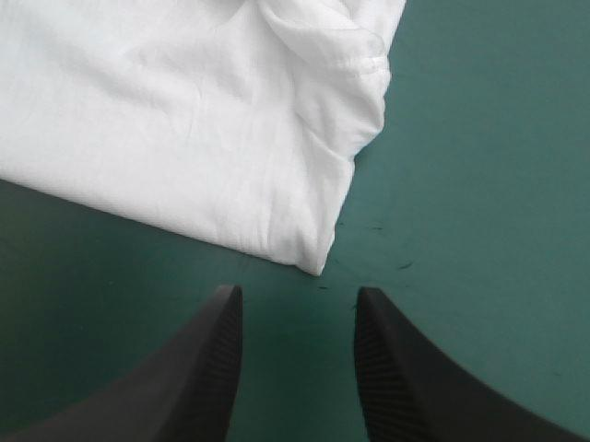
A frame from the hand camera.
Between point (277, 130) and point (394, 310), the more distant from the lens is point (277, 130).
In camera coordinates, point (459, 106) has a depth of 248 mm.
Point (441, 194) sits 238 mm from the camera.
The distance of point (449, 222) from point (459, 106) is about 64 mm.
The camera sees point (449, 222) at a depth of 236 mm.
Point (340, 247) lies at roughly 233 mm from the camera.
